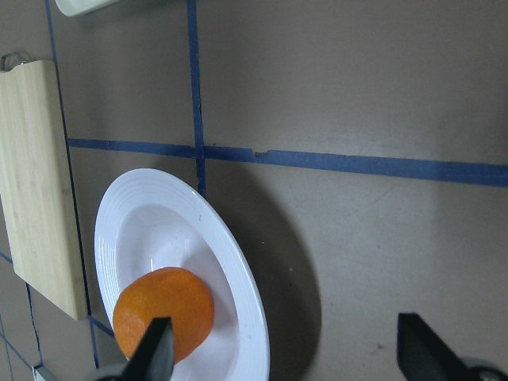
The plate @ x=155, y=224 — depth in cm?
32.0 centimetres
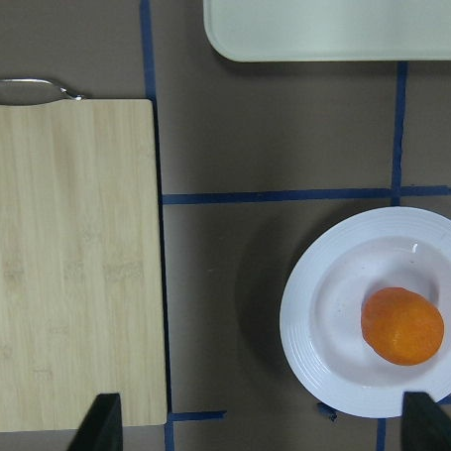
The plate @ x=400, y=247 — depth in cm?
46.3 centimetres
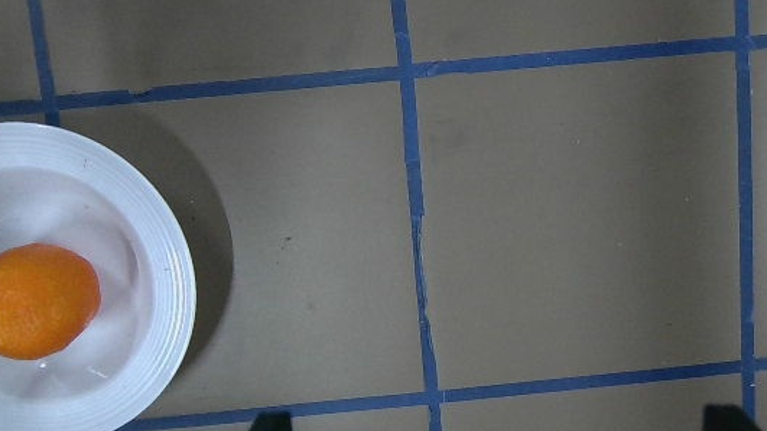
The orange — depth in cm?
41.0 centimetres
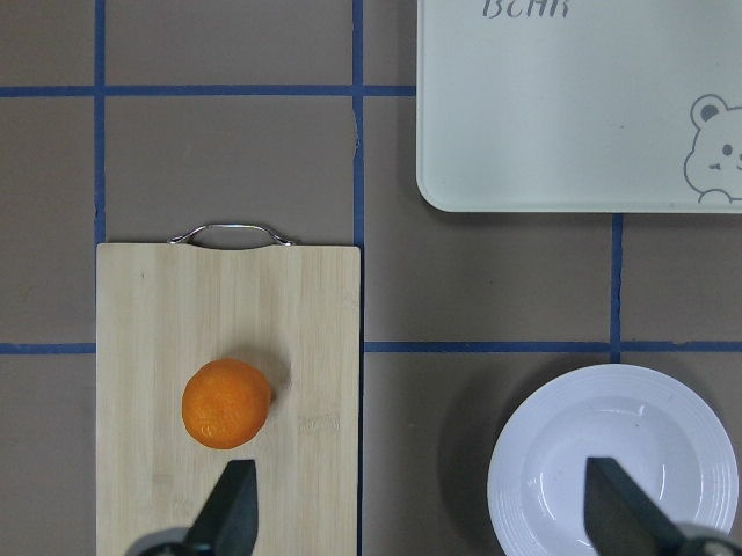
The plate @ x=630, y=414 — depth in cm?
49.1 centimetres
